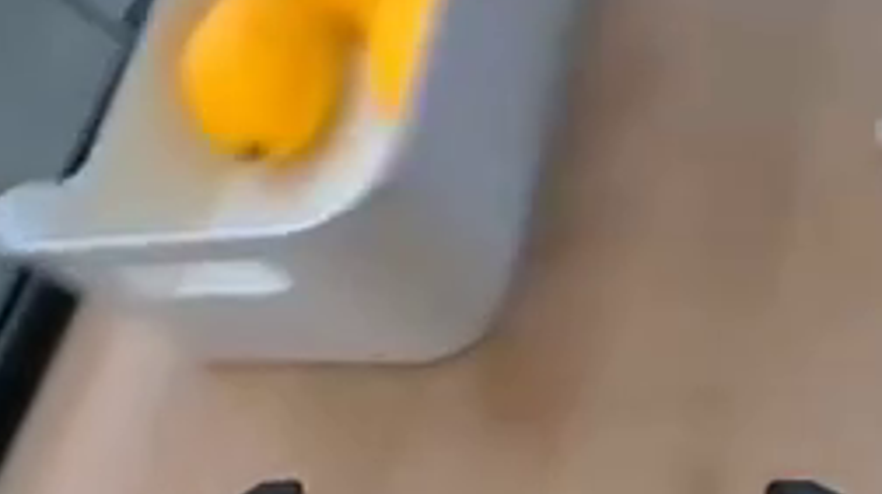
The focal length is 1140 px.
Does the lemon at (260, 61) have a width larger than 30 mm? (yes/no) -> Yes
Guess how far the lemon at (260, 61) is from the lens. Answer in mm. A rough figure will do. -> 370 mm
